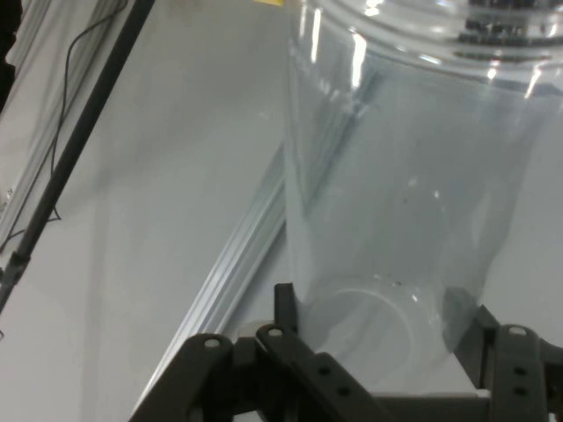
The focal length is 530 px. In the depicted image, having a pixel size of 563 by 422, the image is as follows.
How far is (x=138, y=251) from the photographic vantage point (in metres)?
1.250

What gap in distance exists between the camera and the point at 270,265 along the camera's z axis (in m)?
1.043

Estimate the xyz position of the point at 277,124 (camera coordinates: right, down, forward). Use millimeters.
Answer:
(-9, -183, 1129)

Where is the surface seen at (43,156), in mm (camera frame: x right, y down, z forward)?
(-621, -142, 1400)

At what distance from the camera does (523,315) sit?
666mm

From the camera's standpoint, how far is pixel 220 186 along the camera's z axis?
3.833 ft

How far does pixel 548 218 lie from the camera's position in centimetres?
68.0

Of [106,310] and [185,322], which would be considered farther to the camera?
[106,310]

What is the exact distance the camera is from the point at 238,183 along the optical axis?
45.07 inches

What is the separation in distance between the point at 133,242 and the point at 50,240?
0.296 m

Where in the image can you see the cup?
(413,185)

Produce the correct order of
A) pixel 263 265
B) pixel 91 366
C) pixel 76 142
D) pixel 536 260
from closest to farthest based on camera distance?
1. pixel 536 260
2. pixel 76 142
3. pixel 263 265
4. pixel 91 366

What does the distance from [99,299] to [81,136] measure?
2.024 ft

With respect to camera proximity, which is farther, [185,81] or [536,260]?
[185,81]

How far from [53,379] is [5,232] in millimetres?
412

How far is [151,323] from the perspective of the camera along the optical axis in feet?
3.893

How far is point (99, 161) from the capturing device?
54.73 inches

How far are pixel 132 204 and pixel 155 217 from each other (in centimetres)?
8.7
